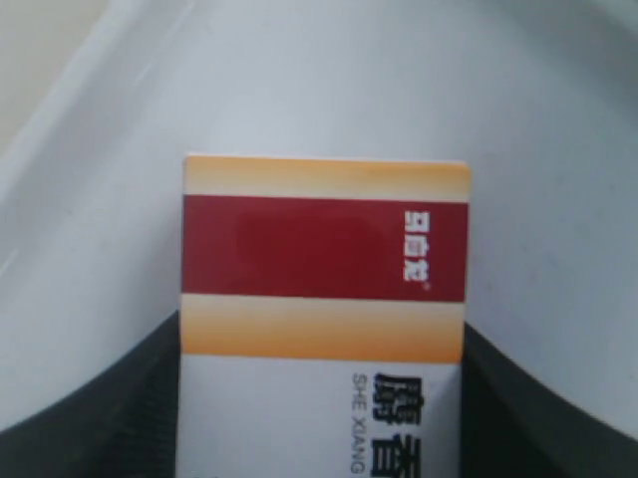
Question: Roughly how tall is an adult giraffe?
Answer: About 5 metres

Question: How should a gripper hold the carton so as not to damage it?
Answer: Gently, by its opposite sides

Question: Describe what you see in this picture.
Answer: A small printed carton with Chinese writing sits in front of a pale, tray-like surface, with dark gripper parts on either side of it.

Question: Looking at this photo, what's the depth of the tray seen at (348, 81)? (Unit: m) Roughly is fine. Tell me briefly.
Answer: Roughly 0.13 meters from the viewpoint.

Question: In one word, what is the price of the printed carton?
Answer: Unknown

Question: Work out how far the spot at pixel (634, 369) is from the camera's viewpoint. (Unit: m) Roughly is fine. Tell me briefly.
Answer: About 0.13 meters.

